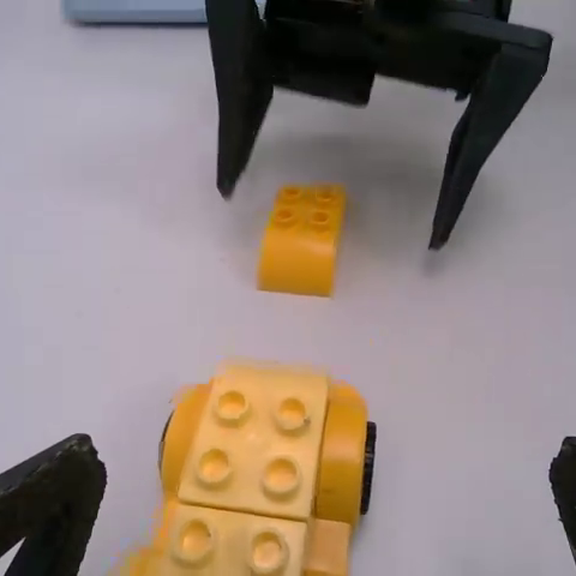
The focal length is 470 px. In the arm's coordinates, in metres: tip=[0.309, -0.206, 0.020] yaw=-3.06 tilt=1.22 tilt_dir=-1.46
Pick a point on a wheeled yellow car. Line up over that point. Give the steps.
Wheeled yellow car: at (253, 461)
Where the gripper would land: (334, 519)
Offset right in the picture ≈ -0.018 m
Offset up in the picture ≈ 0.010 m
Picture right, in the arm's axes = (cos(yaw), sin(yaw)) = (cos(-3.06), sin(-3.06)) = (-0.997, -0.082)
Picture up, in the arm's axes = (-sin(yaw), cos(yaw)) = (0.082, -0.997)
Move = offset right × picture right + offset up × picture up = -0.018 × (-0.997, -0.082) + 0.010 × (0.082, -0.997) = (0.019, -0.008) m
Target = tip + move = (0.309, -0.206) + (0.019, -0.008) = (0.328, -0.214) m
Distance to move = √(0.019² + (-0.008)²) = 0.021 m
Already lined up (within 0.02 m)? 0.021 ≥ 0.02, so no
